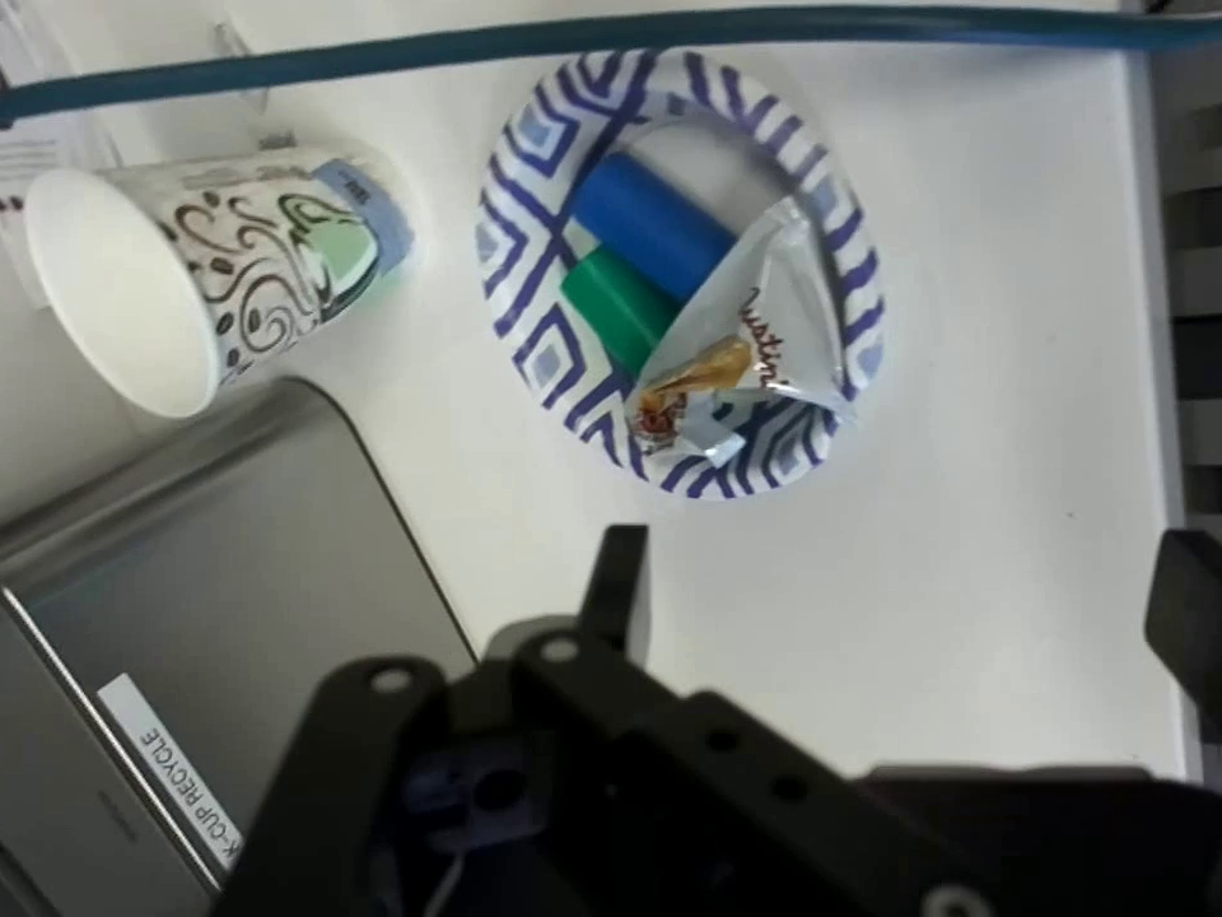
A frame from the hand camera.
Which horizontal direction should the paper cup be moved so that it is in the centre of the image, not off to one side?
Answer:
right
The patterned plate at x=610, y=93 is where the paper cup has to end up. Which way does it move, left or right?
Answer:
right
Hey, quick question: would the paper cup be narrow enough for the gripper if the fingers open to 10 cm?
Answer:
yes
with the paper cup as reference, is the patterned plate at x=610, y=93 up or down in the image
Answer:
up
